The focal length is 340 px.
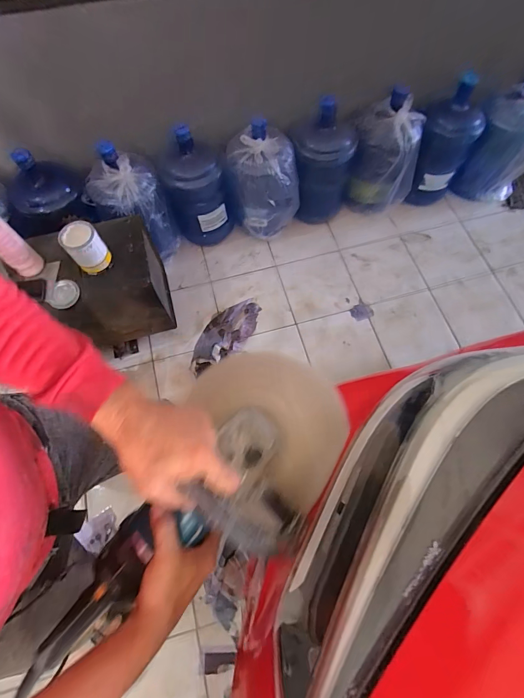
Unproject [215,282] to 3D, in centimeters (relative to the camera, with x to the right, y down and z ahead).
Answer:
(-20.1, -28.8, 147.8)

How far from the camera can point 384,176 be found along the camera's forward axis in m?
1.421

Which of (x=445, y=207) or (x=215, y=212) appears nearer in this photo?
(x=215, y=212)

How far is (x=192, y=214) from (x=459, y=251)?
45.56 inches

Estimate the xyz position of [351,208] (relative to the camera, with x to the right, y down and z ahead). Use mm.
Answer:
(408, -643, 1562)

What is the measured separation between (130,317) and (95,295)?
122 millimetres

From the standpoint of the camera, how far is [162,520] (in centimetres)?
38.6

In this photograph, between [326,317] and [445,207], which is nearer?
[326,317]

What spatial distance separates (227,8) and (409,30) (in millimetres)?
664

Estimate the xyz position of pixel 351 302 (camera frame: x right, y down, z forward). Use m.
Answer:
(0.377, -0.199, 1.443)

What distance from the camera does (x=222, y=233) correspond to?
148.5 cm

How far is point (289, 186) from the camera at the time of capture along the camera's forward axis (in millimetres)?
1316

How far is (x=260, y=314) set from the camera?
1413 mm

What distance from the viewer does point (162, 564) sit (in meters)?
0.373

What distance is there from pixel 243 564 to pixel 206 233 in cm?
122.6

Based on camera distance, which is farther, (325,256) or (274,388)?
(325,256)

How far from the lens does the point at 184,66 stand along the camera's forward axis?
3.944 feet

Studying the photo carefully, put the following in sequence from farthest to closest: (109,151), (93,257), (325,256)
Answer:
(325,256), (109,151), (93,257)

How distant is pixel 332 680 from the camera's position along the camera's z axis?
0.980ft

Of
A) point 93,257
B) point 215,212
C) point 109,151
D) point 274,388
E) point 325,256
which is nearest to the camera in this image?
point 274,388

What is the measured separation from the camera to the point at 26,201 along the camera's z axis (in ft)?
3.862

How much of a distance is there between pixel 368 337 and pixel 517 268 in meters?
0.773

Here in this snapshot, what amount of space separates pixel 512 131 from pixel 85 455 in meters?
1.772
